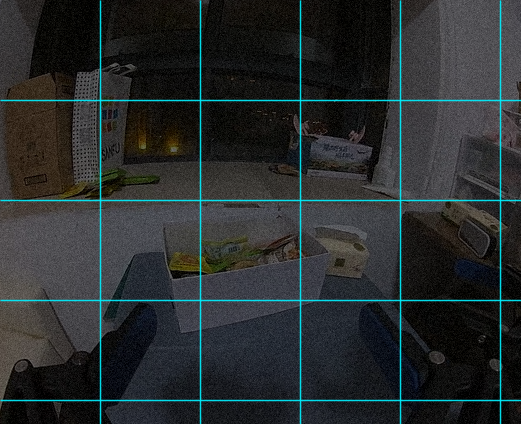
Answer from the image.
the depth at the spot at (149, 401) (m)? 0.237m
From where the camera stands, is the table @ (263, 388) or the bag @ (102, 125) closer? the table
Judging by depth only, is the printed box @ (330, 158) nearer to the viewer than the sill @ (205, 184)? nope
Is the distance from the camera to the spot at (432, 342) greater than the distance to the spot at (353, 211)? yep
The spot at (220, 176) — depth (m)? 0.846m
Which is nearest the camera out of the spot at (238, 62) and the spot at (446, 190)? the spot at (446, 190)
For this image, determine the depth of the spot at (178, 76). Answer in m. 0.922m
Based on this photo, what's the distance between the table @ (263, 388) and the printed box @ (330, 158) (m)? 0.855m
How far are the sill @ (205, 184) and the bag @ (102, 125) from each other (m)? 0.456m
